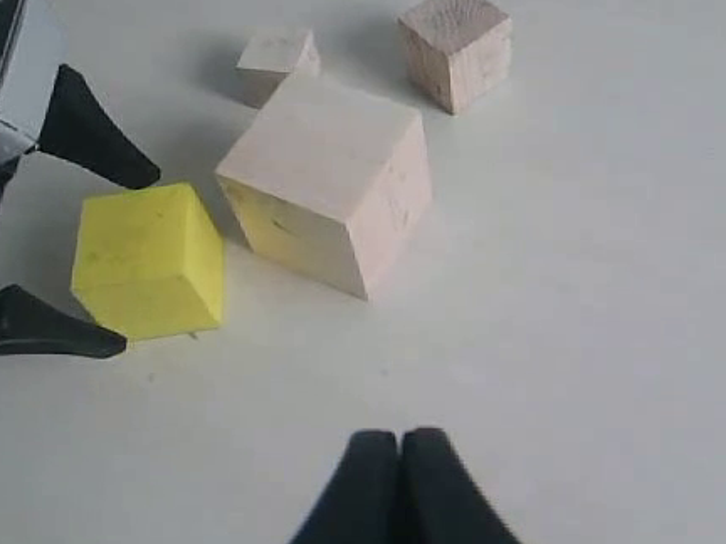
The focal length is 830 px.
Weighing the point at 506,499 against the point at 594,88 for camera distance, the nearer is the point at 506,499.
The point at 594,88 and the point at 506,499 are 268 mm apart.
The point at 54,175 and the point at 47,393 are 160 mm apart.
The camera is separated from the point at 252,314 by 471 mm.
Along the camera's viewing axis, the point at 111,432 is 448 mm out.
The range from the camera to the point at 558,202 is 476 mm.
